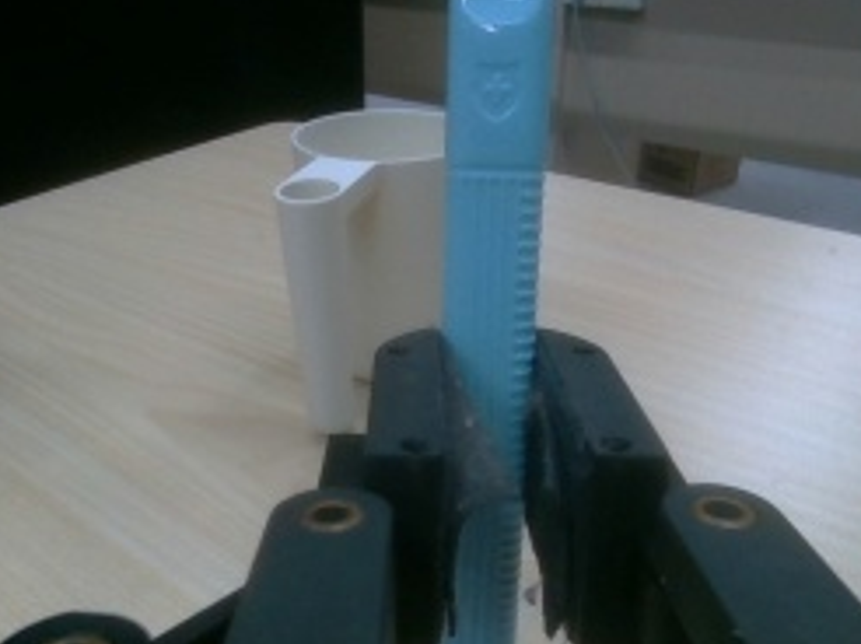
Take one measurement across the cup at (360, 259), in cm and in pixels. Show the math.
Physical size ≈ 11.4 cm
Edges: (360, 113), (360, 376)
Size in pixels = 376 − 113 = 263 px
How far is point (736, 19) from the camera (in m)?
1.364
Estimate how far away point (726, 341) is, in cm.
34.8
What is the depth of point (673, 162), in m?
1.833
